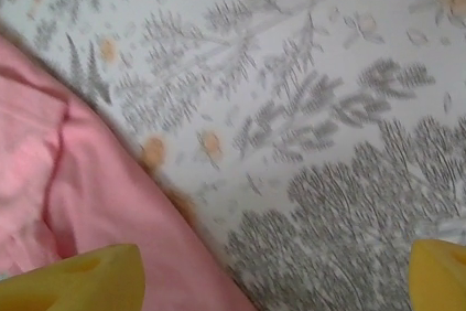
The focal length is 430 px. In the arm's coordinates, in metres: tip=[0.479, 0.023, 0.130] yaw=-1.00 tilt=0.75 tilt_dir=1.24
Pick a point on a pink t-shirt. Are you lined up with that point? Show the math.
Pink t-shirt: at (4, 143)
Where the gripper would land if it went straight down: (401, 204)
Gap right in the image ≈ -0.282 m
Gap up in the image ≈ 0.033 m
Image right, in the arm's axes = (cos(yaw), sin(yaw)) = (cos(-1.00), sin(-1.00)) = (0.540, -0.841)
Image up, in the arm's axes = (-sin(yaw), cos(yaw)) = (0.841, 0.540)
Move = gap right × image right + gap up × image up = -0.282 × (0.540, -0.841) + 0.033 × (0.841, 0.540) = (-0.125, 0.255) m
New position = tip + move = (0.479, 0.023) + (-0.125, 0.255) = (0.354, 0.278) m
Distance to move = √((-0.125)² + 0.255²) = 0.284 m
Lined up (within 0.02 m)? 0.284 ≥ 0.02, so no
